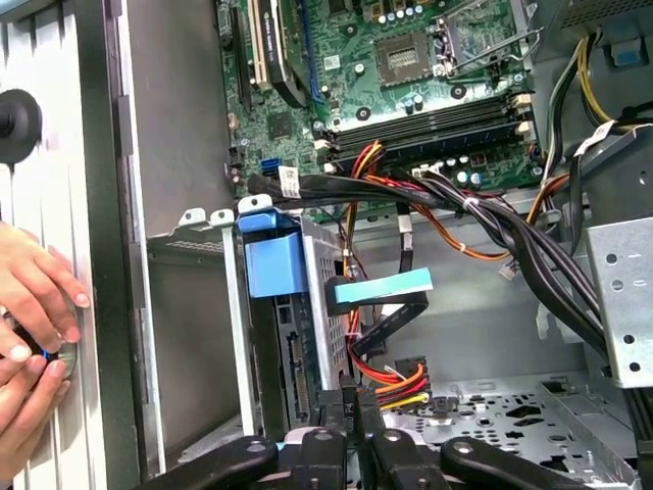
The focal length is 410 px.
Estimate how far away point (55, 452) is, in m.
0.398
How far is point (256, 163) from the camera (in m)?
0.347
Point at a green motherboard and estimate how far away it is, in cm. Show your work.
Location: (368, 68)
Opposite edges: (227, 98), (526, 91)
Apparent size = √((526 − 227)² + (98 − 91)²) = 299 px
True size ≈ 24.4 cm
Distance = focal length × true size / apparent size = 410 × 24.4 / 299 = 33.5 cm
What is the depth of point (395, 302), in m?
0.160
